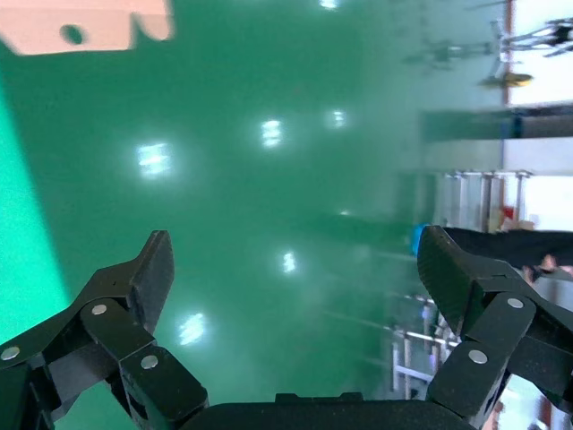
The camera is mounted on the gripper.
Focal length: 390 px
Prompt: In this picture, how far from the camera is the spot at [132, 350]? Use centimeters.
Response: It's 8.5 cm away.

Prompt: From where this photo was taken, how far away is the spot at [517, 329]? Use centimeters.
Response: The camera is 9.2 cm from the spot at [517, 329].

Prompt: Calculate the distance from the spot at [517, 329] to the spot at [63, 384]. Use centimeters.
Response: The distance is about 10.9 cm.

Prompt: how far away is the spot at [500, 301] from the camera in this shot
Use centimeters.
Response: That's 10.2 cm.

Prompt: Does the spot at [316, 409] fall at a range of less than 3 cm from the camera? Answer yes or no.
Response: No.

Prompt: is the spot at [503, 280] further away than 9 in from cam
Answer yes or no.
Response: No.

